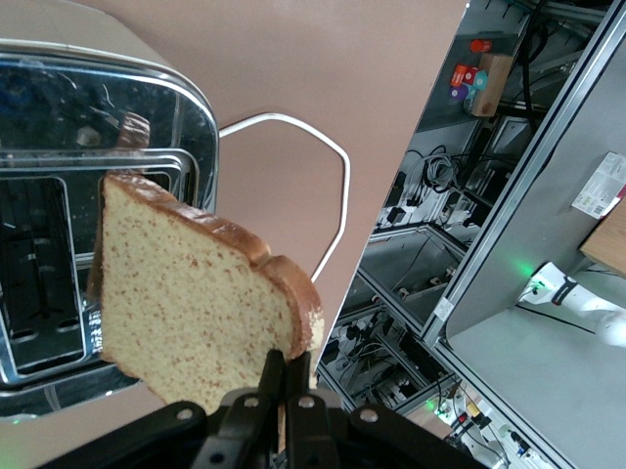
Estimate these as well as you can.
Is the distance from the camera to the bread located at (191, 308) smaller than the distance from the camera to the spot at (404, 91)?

yes

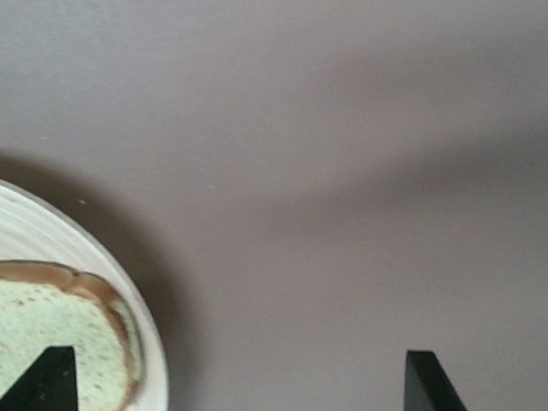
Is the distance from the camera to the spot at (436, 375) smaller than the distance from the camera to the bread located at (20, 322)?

yes

